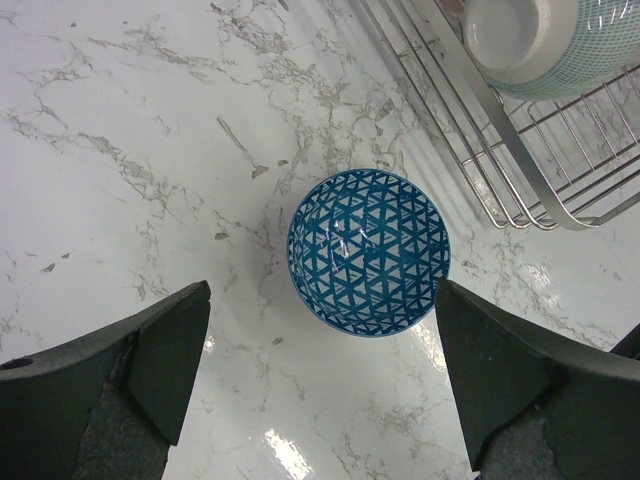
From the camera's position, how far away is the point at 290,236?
10.41 inches

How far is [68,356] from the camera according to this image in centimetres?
7.9

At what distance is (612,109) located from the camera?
15.76 inches

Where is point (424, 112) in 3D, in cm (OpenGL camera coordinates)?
(9.1, 11.9, -36.2)

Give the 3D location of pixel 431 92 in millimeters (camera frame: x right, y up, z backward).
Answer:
(99, 139, -366)

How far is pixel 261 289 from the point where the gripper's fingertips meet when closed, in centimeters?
17.1

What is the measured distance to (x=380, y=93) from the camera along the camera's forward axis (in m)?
0.36

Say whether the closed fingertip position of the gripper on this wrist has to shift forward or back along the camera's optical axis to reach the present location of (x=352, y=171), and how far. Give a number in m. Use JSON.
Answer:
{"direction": "forward", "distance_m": 0.128}

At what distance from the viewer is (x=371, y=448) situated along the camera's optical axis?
30.8 cm

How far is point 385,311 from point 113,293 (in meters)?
0.20

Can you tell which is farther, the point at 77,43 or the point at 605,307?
the point at 605,307

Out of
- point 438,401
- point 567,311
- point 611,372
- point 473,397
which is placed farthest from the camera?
point 567,311

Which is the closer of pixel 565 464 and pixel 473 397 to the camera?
pixel 565 464

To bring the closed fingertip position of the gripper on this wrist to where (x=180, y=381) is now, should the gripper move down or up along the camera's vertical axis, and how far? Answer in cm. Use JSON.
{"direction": "down", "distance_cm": 2.4}

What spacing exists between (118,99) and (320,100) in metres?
0.17

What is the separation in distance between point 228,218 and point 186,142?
72 millimetres

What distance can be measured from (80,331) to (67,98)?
0.18 metres

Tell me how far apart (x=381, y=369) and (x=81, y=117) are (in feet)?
1.03

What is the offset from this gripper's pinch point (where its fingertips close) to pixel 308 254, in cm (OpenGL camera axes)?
(-1.1, 0.8, -15.2)

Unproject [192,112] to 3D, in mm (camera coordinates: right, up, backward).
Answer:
(-111, 107, -324)

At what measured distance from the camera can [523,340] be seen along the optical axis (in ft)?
0.29

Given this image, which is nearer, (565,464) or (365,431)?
(565,464)

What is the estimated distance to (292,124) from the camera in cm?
33.8

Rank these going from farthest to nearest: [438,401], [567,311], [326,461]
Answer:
[567,311], [438,401], [326,461]

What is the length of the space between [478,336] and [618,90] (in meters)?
0.44

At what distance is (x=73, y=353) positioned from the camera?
3.22 inches

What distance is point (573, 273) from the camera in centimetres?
36.3
